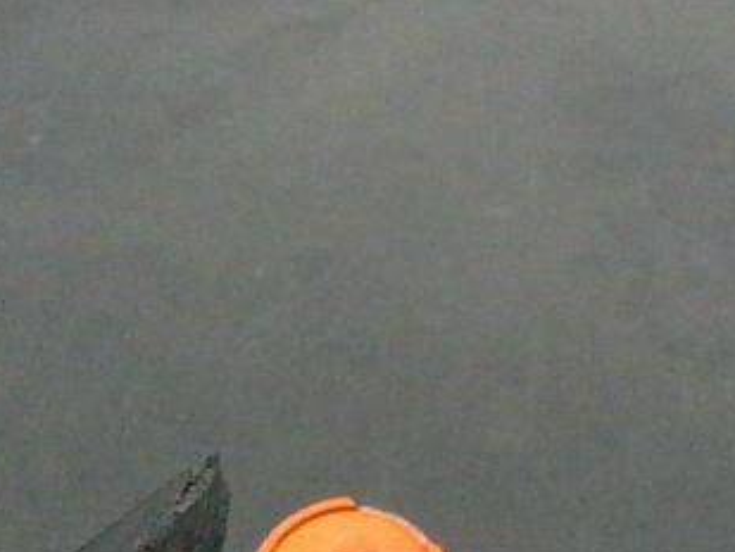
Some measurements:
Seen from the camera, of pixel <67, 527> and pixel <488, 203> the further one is pixel <488, 203>.
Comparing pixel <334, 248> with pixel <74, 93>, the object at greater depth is pixel <74, 93>.
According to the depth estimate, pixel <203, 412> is 37.7 cm from the camera.
